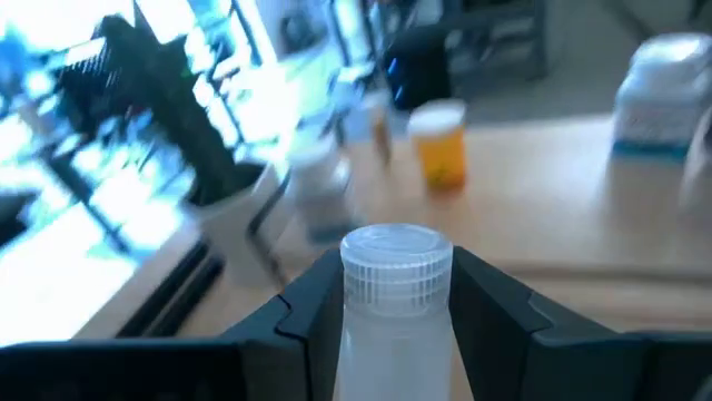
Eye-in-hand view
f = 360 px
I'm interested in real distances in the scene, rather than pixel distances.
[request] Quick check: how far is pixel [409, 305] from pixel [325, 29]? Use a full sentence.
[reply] From pixel [409, 305] to pixel [325, 29] it is 459.4 centimeters.
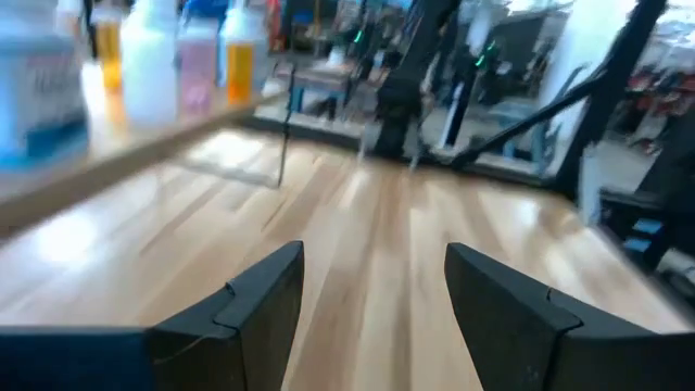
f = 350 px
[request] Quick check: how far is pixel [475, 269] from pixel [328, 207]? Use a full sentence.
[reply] From pixel [475, 269] to pixel [328, 207] it is 41.7 centimeters.
